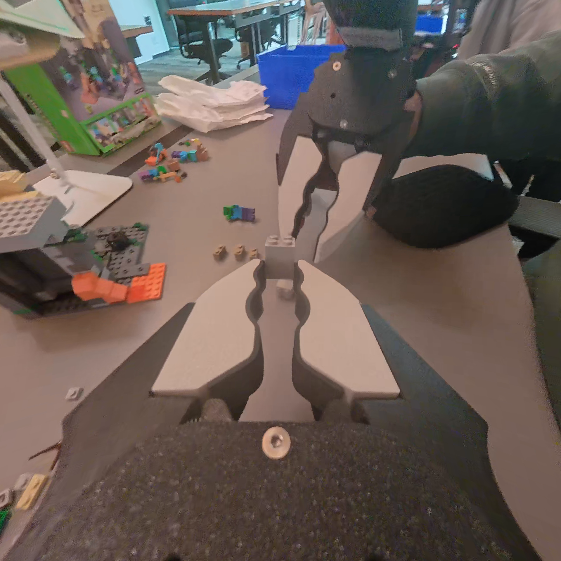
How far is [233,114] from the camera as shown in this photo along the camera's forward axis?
53.4 cm

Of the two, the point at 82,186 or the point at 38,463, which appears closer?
the point at 38,463

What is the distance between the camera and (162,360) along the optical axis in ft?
0.230

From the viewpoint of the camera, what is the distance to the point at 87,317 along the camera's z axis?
23.2 cm

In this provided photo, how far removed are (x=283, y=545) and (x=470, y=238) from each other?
343mm

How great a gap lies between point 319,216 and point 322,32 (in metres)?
1.541

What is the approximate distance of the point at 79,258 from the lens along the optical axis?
206mm

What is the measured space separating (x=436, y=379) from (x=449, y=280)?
8.69 inches

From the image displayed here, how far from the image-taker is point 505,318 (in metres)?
0.214

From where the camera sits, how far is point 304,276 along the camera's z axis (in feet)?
0.365

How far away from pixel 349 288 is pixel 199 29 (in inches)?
153.79

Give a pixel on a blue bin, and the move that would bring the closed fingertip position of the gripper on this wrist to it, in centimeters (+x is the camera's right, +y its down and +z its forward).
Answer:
(285, 76), offset (1.3, -45.0, 38.5)

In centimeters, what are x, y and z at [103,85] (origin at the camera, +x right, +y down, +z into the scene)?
(-32.4, -35.6, 43.0)

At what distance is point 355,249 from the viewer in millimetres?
277

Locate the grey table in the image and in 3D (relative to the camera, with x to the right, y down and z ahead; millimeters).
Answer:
[425,334], at (128, 48, 209)

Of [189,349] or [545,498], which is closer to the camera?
[189,349]

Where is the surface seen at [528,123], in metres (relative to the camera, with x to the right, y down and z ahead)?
(0.248, -0.157, 0.236)

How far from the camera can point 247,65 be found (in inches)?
152.71

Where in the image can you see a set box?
(91, 91)

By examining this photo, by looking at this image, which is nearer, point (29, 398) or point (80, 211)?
point (29, 398)
